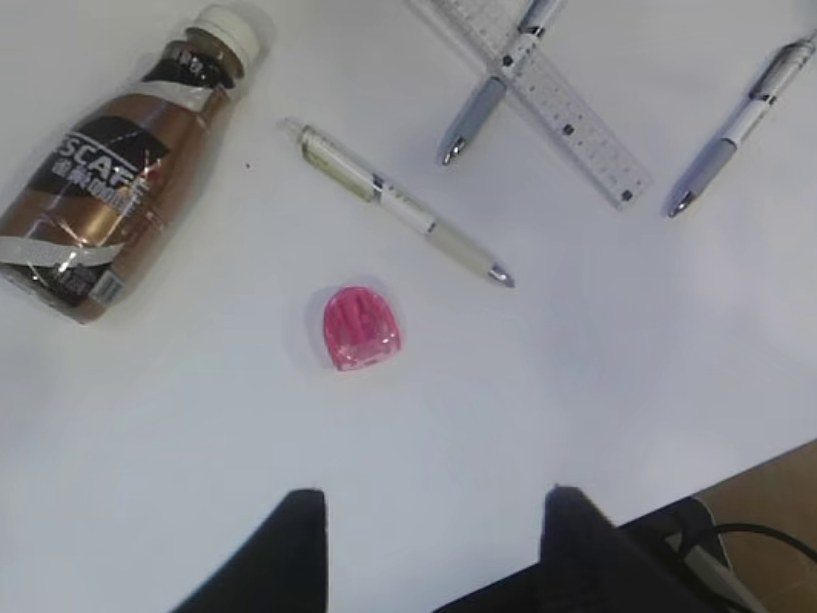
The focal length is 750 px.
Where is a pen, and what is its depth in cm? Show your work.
Location: (398, 205)
Endpoints: (284, 125), (512, 286)
Apparent size = sqrt((512 - 284)**2 + (286 - 125)**2) = 279 px
Actual size ~ 14.9 cm
Distance from the camera = focal length * actual size / apparent size = 750 * 14.9 / 279 = 40.1 cm
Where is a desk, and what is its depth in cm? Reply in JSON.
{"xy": [162, 417], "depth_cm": 38.0}
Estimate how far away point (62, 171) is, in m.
0.331
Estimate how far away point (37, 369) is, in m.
0.373
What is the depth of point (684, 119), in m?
0.439
